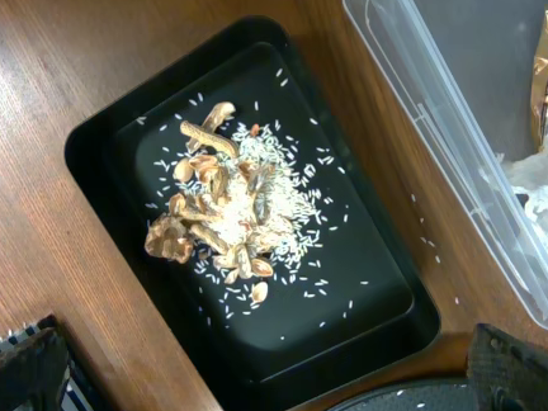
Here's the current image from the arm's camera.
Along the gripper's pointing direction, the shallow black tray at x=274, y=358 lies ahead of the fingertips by 195 millimetres.
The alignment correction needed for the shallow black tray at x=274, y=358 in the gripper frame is 3 millimetres to the right and 211 millimetres down.
